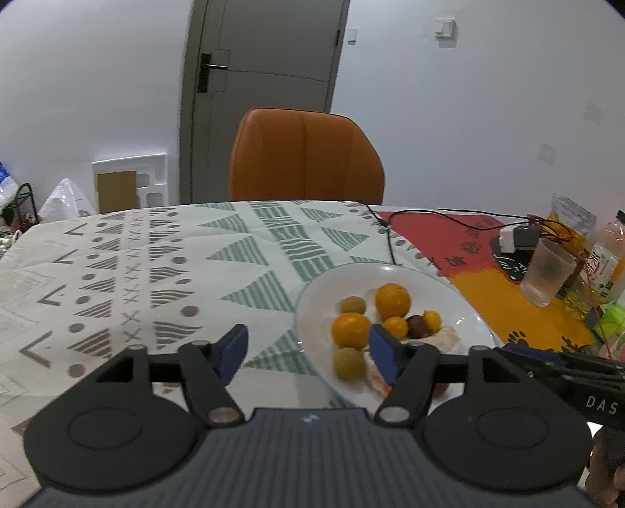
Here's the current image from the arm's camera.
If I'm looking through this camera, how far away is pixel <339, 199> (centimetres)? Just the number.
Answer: 87.4
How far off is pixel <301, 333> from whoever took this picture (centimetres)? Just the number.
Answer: 23.5
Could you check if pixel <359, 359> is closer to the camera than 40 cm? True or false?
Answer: True.
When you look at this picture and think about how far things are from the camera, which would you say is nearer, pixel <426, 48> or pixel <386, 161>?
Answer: pixel <426, 48>
